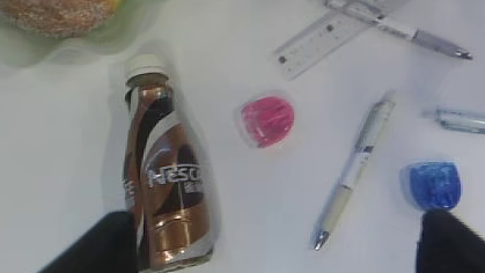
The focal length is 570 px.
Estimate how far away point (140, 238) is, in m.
0.401
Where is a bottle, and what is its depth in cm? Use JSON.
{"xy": [164, 190], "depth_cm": 40.3}
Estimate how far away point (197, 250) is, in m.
0.398
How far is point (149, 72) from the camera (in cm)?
44.2
